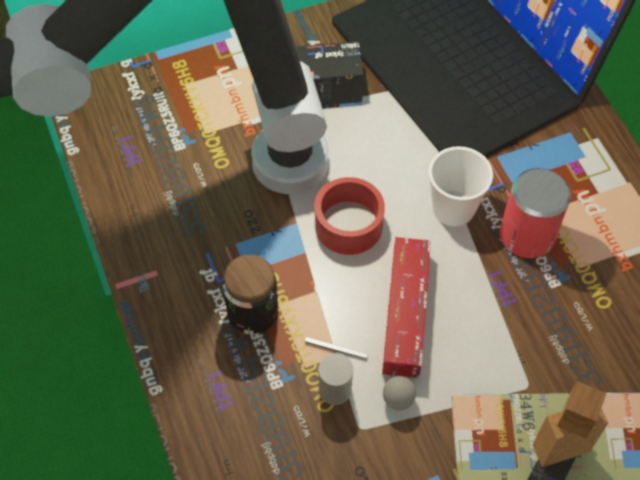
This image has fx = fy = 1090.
**Question:** closest to cam between the point at (x=465, y=101) and the ball located at (x=399, y=393)?
**Answer:** The ball located at (x=399, y=393).

**Question:** camera to the cylinder located at (x=335, y=379) distance pls
Use m.
**Answer:** 1.3 metres.

**Question:** I want to know how far the block located at (x=581, y=409) is from the camera. Use m.
**Answer:** 1.1 metres.

**Question:** Say which is nearer to the lens: the point at (x=510, y=204) or the point at (x=69, y=110).
**Answer:** The point at (x=69, y=110).

**Question:** When you look at this picture and think about how far things are from the camera, which would you say is nearer, the point at (x=452, y=109) or the can located at (x=534, y=212)?
**Answer:** The can located at (x=534, y=212).

**Question:** Say the depth of the point at (x=475, y=72). Use m.
**Answer:** 1.6 metres.

**Question:** At what distance from the camera does the point at (x=383, y=162) appear? Use m.
**Answer:** 1.5 metres.

